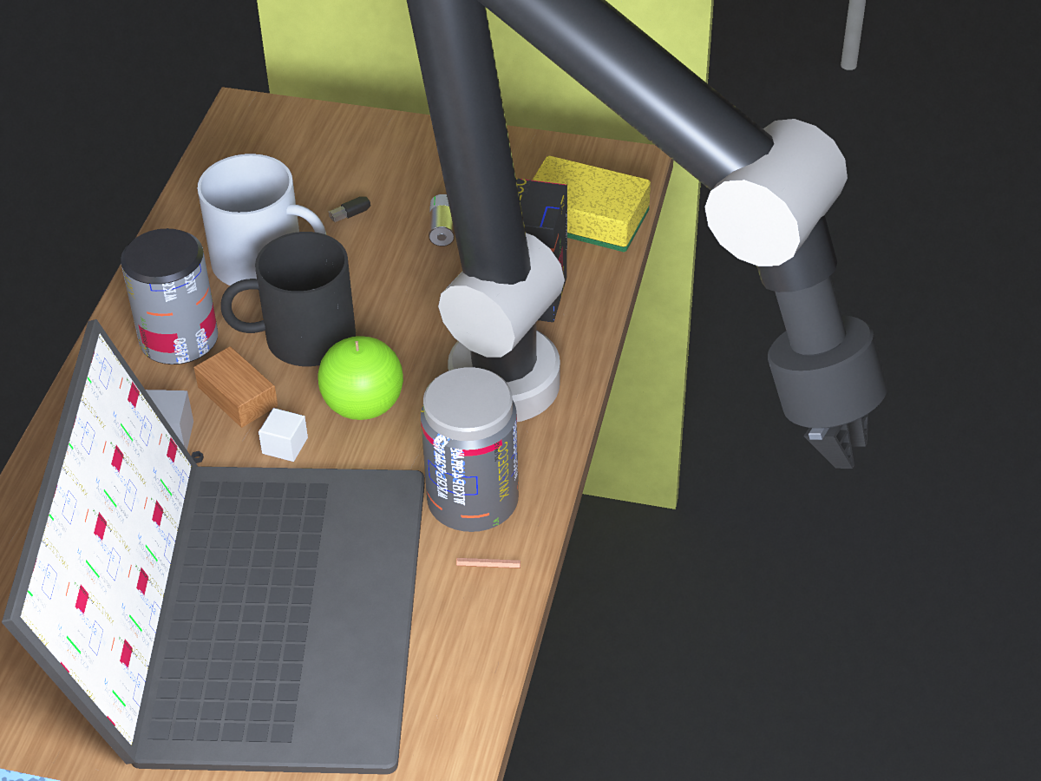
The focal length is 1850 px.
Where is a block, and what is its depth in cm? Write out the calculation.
Position in the image: (236, 386)
Edges: (206, 359), (265, 413)
Span in pixels = √((265 - 206)² + (413 - 359)²) = 80 px
Actual span ≈ 7.6 cm
Depth = focal length · actual span / span in pixels = 1850 · 7.6 / 80 = 175.8 cm
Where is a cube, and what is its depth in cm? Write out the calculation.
Position in the image: (283, 435)
Edges: (260, 428), (305, 440)
Span in pixels = √((305 - 260)² + (440 - 428)²) = 47 px
Actual span ≈ 4.2 cm
Depth = focal length · actual span / span in pixels = 1850 · 4.2 / 47 = 165.3 cm
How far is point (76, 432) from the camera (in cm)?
142.5
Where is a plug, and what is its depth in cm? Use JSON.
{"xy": [350, 208], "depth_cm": 185.6}
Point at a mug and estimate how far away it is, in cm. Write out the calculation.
Position in the image: (303, 313)
Edges: (256, 259), (346, 338)
Span in pixels = √((346 - 256)² + (338 - 259)²) = 120 px
Actual span ≈ 10.9 cm
Depth = focal length · actual span / span in pixels = 1850 · 10.9 / 120 = 168.0 cm
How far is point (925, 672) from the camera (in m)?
2.385
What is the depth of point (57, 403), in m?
1.690
